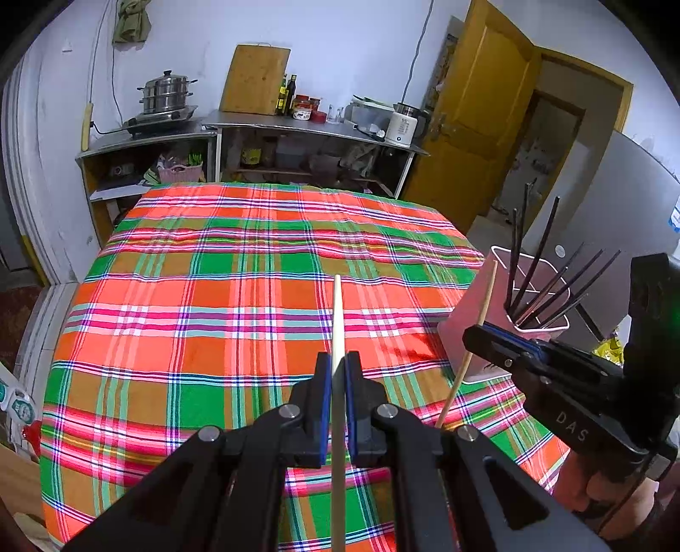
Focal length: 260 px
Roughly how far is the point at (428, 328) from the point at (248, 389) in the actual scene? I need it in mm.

About 236mm

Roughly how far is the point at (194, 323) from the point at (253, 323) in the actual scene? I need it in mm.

About 67mm

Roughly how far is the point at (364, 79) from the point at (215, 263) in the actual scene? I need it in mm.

About 1576mm

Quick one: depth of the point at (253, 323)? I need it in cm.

About 27.1cm

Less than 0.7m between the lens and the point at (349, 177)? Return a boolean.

False

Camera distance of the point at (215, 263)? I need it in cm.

About 31.4cm

